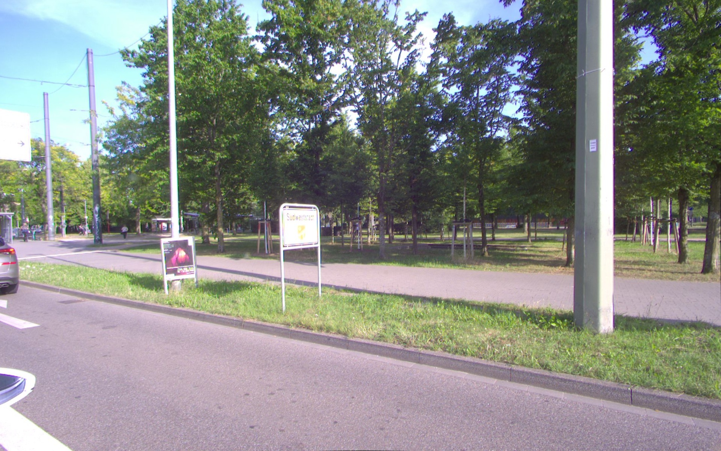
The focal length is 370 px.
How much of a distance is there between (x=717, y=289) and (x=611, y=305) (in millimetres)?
4345

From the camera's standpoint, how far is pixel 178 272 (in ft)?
26.9

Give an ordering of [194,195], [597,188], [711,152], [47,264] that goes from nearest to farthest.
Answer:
[597,188]
[711,152]
[47,264]
[194,195]

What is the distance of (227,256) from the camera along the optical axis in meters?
15.3

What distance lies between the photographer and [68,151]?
4285 cm

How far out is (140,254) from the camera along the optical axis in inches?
693

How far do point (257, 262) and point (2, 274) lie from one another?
6433 millimetres

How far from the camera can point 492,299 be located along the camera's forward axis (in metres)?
6.40

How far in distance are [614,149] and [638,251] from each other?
14478 mm

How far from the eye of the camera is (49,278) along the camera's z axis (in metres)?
11.0

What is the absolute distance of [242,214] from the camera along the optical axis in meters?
22.0

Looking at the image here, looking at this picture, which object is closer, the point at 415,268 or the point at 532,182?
the point at 415,268

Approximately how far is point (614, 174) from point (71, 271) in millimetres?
14435

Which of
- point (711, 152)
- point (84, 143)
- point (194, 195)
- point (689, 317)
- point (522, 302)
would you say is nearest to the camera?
point (689, 317)

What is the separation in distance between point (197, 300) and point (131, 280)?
368 cm

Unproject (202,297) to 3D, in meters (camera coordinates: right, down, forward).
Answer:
(-3.19, 1.26, 7.44)

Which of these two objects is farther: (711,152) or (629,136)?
(711,152)

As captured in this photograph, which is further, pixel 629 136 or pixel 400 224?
pixel 400 224

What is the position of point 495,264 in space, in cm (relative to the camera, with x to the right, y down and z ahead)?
(406, 92, 1112)

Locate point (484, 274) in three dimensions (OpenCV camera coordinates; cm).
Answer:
(307, 100, 912)

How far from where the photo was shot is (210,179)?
18.6 metres

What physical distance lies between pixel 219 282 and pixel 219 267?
12.8 feet

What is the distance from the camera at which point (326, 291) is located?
24.5 feet
